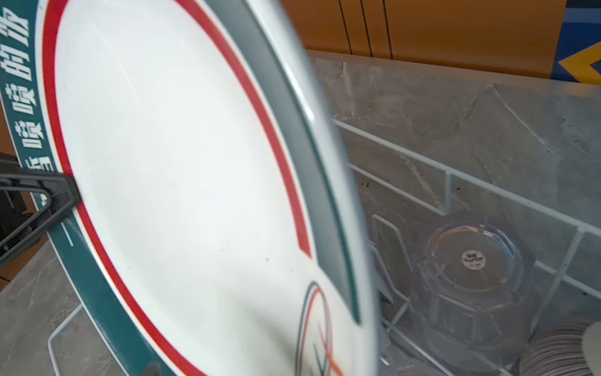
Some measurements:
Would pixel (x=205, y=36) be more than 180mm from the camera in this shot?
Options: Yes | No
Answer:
No
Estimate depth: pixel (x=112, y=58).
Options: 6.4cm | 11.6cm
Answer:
11.6cm
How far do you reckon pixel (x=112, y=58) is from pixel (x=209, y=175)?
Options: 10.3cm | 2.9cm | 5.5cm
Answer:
5.5cm
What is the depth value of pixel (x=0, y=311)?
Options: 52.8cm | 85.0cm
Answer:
52.8cm
